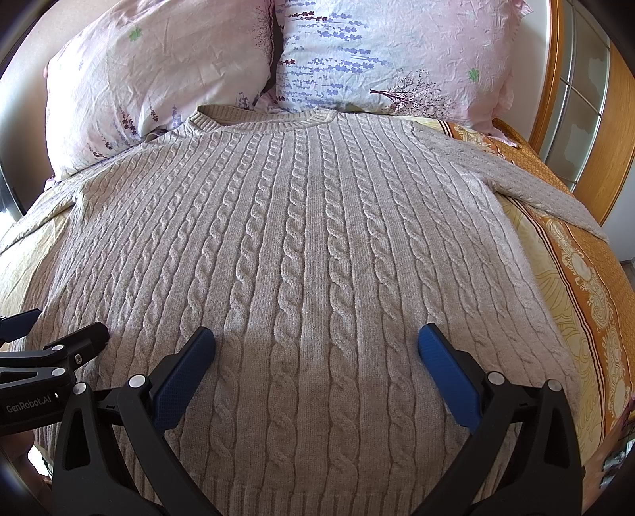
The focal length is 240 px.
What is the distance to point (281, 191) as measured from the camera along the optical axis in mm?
185

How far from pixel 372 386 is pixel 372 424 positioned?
0.017 m

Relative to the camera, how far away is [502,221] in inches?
5.98

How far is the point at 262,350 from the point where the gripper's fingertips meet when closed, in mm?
38

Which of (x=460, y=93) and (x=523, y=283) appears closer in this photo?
(x=523, y=283)

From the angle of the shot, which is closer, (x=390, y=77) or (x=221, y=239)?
(x=221, y=239)

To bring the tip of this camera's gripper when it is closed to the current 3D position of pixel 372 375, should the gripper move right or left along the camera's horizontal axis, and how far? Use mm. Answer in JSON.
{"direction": "right", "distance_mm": 22}

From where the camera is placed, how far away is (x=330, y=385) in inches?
3.56

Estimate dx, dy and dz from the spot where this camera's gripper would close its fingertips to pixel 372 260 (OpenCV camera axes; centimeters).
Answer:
(3.0, -3.5, 0.7)

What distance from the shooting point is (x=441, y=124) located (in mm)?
314

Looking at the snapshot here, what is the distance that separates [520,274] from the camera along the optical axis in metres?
0.122

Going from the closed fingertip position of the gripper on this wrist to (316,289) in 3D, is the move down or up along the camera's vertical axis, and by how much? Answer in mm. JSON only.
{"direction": "up", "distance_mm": 20}

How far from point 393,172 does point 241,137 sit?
0.643 ft

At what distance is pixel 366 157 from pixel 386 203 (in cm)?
8.0

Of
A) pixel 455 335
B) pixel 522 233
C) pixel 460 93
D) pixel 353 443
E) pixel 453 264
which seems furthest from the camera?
pixel 460 93

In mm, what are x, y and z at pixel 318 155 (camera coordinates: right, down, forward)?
(2, -102, 230)

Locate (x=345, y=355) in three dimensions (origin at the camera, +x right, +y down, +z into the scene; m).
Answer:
(0.012, 0.042, 0.100)

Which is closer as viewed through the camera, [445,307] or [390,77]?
[445,307]

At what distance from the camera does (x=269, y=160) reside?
227 millimetres

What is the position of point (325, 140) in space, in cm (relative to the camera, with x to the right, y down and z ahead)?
(0.9, -13.5, 26.0)

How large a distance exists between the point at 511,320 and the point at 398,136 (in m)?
0.249

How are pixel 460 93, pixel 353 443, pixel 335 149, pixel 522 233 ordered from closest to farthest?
pixel 353 443 < pixel 522 233 < pixel 335 149 < pixel 460 93

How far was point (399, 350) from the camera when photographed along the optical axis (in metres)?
0.100

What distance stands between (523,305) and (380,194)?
133mm

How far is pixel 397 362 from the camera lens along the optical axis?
96 mm

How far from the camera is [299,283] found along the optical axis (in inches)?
4.94

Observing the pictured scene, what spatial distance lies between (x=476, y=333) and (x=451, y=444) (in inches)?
2.29
